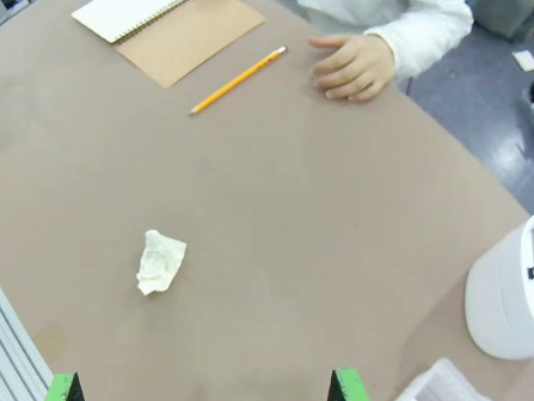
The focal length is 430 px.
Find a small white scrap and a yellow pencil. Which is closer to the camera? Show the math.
Small white scrap: pixel (163, 251), depth ≈ 49.6 cm
Yellow pencil: pixel (272, 56), depth ≈ 57.9 cm
Compare the depths: 49.6 < 57.9
Closer to the camera: small white scrap
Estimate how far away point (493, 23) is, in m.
1.579
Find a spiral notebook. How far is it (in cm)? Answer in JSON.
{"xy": [121, 12], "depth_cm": 64.8}
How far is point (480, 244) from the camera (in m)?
0.474
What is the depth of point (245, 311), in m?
0.481
